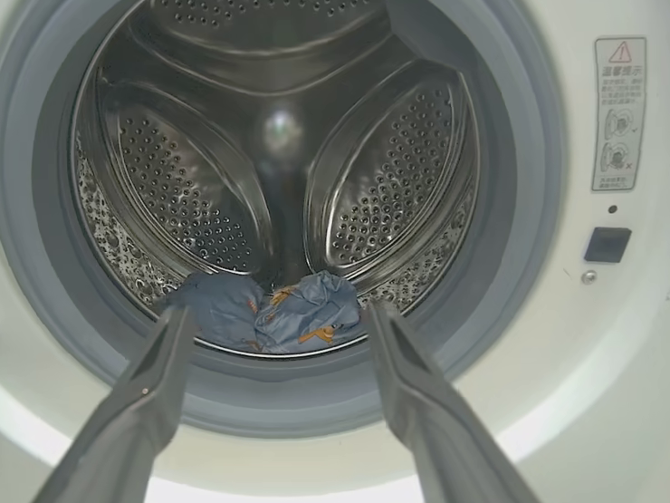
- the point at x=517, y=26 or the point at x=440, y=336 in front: the point at x=517, y=26
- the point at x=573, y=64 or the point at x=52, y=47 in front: the point at x=52, y=47
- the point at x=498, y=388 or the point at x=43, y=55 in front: the point at x=43, y=55
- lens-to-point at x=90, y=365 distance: 28.4 cm
